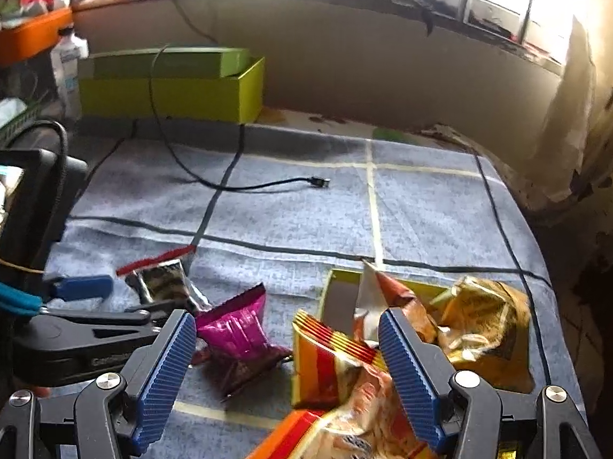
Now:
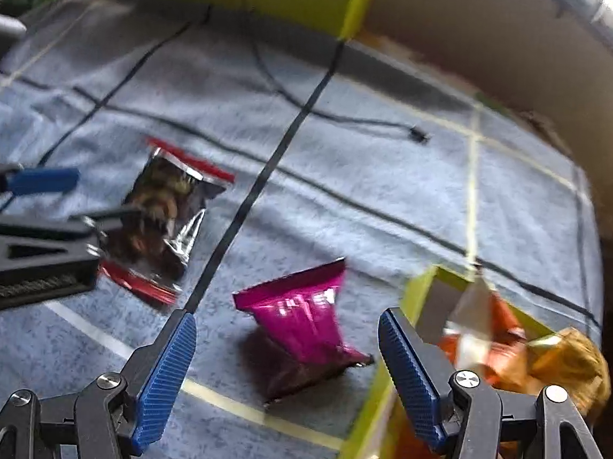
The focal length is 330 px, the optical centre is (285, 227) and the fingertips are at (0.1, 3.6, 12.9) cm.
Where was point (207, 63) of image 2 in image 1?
[139, 169]
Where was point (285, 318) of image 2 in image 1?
[222, 332]
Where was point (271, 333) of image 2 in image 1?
[214, 344]
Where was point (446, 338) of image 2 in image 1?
[356, 320]
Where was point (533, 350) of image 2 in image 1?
[434, 307]
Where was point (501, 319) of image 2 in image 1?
[390, 290]
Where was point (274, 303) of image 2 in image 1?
[214, 324]
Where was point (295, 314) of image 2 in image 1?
[229, 327]
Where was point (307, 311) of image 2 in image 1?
[237, 323]
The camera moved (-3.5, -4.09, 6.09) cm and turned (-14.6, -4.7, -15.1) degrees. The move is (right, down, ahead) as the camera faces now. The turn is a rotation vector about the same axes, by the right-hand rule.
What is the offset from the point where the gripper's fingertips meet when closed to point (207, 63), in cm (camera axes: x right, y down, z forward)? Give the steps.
Same point in image 1: (139, 169)
Lens distortion: too large to triangulate
Depth by eye ≈ 27.5 cm
Right of the camera ≈ -7.3 cm
Down from the camera ≈ -15.4 cm
From the fingertips = (right, down, depth) - fingertips = (-7.3, -15.4, 27.5) - (0.1, 3.6, 12.9) = (-7.4, -19.0, 14.6) cm
Between the fingers? no
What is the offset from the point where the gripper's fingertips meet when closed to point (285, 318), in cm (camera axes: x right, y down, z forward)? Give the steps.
Same point in image 1: (222, 332)
Lens distortion: small
With the camera's turn undone = (222, 332) rotated by (14.6, 4.7, 15.1) degrees = (238, 229)
Disparity in y = 229 - 318 = -89 px
Pixels from centre = 229 - 227 = 2 px
Depth = (focal length × move down - pixels from centre × move ahead) / disparity = (330 × (-4.09) - 2 × 6.09) / (-89) = (-1349.7 - 12.18) / (-89) = -1361.88 / (-89) = 15.3 cm
Right of the camera = (x - centre x) × depth / focal length = (285 - 285) × 15.3 / 330 = 0.0 cm
Down from the camera = (y - centre y) × depth / focal length = (318 - 227) × 15.3 / 330 = 4.2 cm
From the fingertips = (right, down, depth) - fingertips = (0.0, 4.2, 15.3) - (0.1, 3.6, 12.9) = (-0.1, 0.6, 2.4) cm
Between the fingers? no
